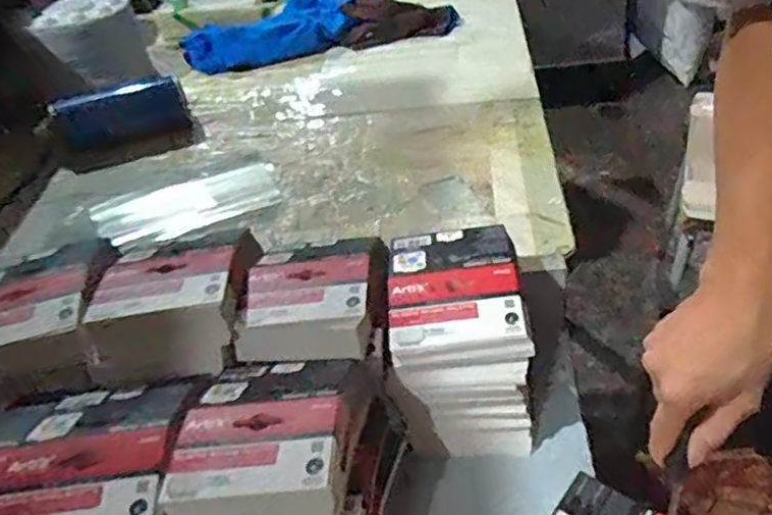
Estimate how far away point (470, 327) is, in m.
0.51
